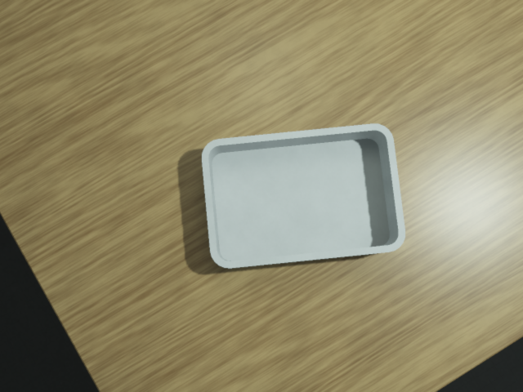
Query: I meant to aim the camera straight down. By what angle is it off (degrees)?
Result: About 6 degrees
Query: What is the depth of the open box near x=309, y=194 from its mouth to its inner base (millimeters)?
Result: About 48 millimetres
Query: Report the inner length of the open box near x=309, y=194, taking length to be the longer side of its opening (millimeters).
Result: About 217 millimetres
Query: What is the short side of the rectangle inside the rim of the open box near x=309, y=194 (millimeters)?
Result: About 140 millimetres
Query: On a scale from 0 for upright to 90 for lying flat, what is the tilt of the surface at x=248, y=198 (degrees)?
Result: About 90 degrees
